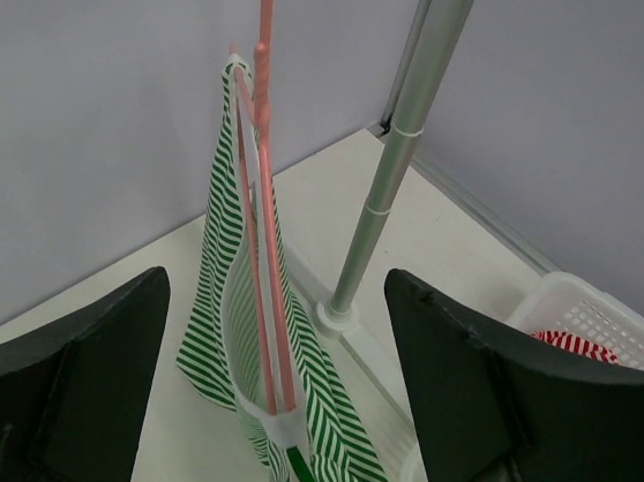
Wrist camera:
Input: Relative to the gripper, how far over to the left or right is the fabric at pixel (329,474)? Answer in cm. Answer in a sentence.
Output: The sideways correction needed to align the end effector with the fabric at pixel (329,474) is 4.3 cm right.
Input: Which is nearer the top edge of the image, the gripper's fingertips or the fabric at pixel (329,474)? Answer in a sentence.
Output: The gripper's fingertips are nearer the top of the image than the fabric at pixel (329,474).
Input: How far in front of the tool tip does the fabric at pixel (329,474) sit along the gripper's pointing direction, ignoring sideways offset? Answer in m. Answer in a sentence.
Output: The approach depth from the fingertips to the fabric at pixel (329,474) is about 0.011 m.
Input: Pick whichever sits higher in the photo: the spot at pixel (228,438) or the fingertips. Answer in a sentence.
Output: The fingertips are higher in the photo.
